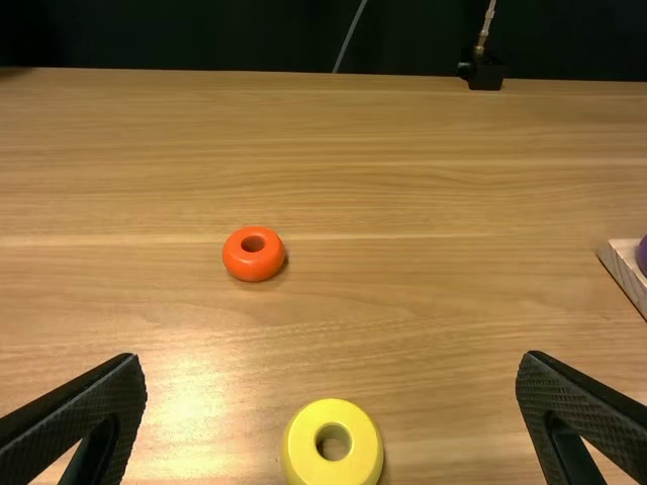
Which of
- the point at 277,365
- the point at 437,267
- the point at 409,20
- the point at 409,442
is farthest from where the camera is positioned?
the point at 409,20

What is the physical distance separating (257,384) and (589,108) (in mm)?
566

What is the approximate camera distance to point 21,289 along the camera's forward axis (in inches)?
10.22

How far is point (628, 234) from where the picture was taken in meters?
0.335

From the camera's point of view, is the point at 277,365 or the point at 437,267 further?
the point at 437,267

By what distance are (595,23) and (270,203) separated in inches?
25.57

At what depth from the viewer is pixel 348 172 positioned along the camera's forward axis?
383 millimetres

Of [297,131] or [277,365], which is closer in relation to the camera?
[277,365]

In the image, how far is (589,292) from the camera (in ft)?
0.932

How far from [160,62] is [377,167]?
382 mm

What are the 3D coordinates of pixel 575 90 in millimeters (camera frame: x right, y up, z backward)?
(366, 221, -575)

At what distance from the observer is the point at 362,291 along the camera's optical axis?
0.899 feet

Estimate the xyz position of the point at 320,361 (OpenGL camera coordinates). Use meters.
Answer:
(-0.004, -0.071, -0.233)

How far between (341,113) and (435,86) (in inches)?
6.73

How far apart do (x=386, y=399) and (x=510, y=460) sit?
67mm

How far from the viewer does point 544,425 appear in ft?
0.237

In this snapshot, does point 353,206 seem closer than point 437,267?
No

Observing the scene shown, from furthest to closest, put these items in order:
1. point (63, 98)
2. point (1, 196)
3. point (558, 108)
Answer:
1. point (558, 108)
2. point (63, 98)
3. point (1, 196)

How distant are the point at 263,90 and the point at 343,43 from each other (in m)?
0.148

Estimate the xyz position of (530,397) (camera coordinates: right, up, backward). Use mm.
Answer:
(40, -31, -77)

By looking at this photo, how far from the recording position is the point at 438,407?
0.215 metres

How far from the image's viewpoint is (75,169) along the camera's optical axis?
365 millimetres

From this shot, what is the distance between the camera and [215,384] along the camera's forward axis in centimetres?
21.9
